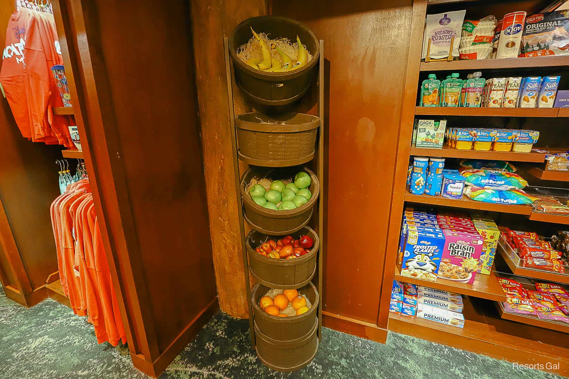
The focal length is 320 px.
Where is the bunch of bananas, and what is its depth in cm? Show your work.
Location: (275, 62)
Endpoints: (248, 59), (307, 59)
Apparent span = 307 - 248 = 59 px
Real span ≈ 23.3 cm
Distance from the camera = focal length · real span / apparent span = 320 · 23.3 / 59 = 126.4 cm
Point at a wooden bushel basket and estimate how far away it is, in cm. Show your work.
Location: (273, 81)
Endpoints: (264, 16), (282, 104)
Apparent span = √((282 - 264)² + (104 - 16)²) = 90 px
Real span ≈ 36.1 cm
Distance from the camera = focal length · real span / apparent span = 320 · 36.1 / 90 = 128.4 cm
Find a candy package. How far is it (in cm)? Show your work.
Location: (498, 196)
Endpoints: (464, 192), (534, 199)
Apparent span = √((534 - 464)² + (199 - 192)²) = 70 px
Real span ≈ 30.5 cm
Distance from the camera = focal length · real span / apparent span = 320 · 30.5 / 70 = 139.4 cm
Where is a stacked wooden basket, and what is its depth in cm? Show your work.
Location: (278, 161)
Endpoints: (273, 16), (287, 371)
Apparent span = √((287 - 273)² + (371 - 16)²) = 355 px
Real span ≈ 151.6 cm
Distance from the camera = focal length · real span / apparent span = 320 · 151.6 / 355 = 136.7 cm
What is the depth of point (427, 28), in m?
1.285
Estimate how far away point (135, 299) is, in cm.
138.9
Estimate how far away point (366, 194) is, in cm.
151.7
